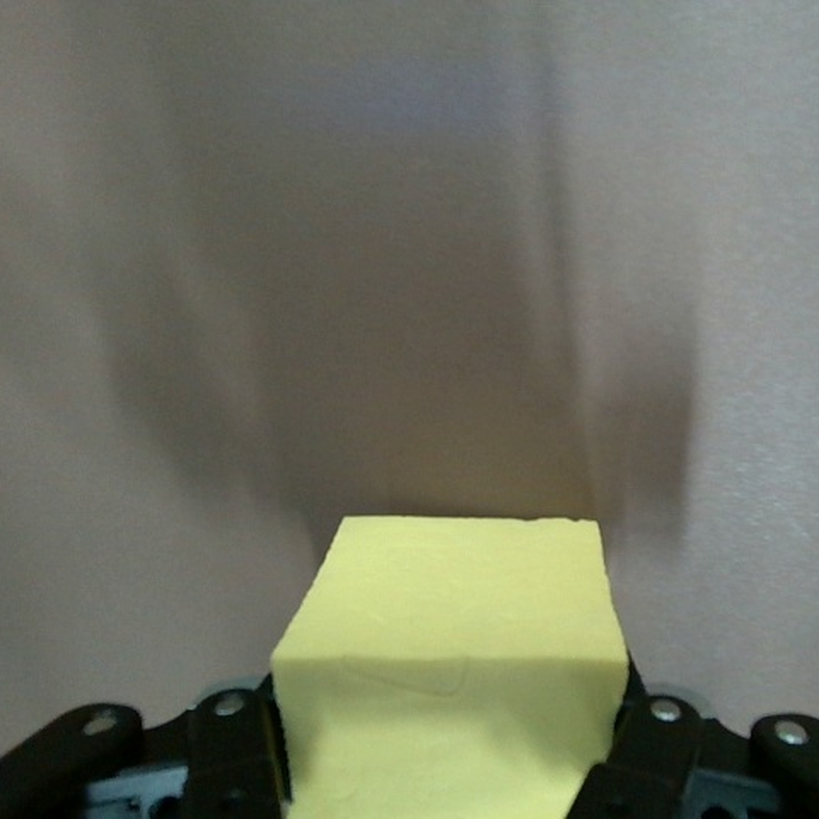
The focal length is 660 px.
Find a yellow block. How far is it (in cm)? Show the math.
Position in the image: (451, 674)
Endpoints: (272, 667), (627, 667)
Size in pixels = 627 - 272 = 355 px
Actual size ≈ 5.8 cm
Distance from the camera = focal length · actual size / size in pixels = 660 · 5.8 / 355 = 10.8 cm
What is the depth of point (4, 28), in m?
0.151
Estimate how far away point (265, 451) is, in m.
0.171
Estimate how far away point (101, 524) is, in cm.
18.5
